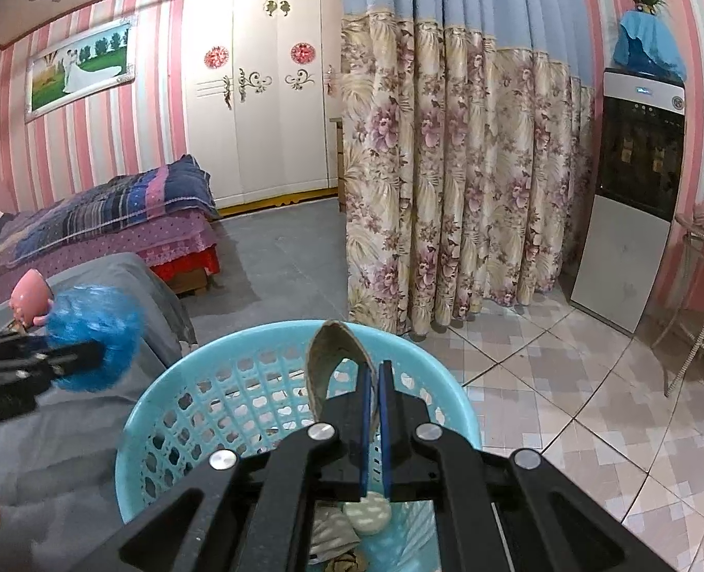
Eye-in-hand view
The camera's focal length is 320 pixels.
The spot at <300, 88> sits 2.359 metres from the camera.
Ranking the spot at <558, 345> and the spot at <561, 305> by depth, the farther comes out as the spot at <561, 305>.
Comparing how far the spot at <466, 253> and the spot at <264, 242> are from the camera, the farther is the spot at <264, 242>.
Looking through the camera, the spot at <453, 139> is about 0.732 metres away.
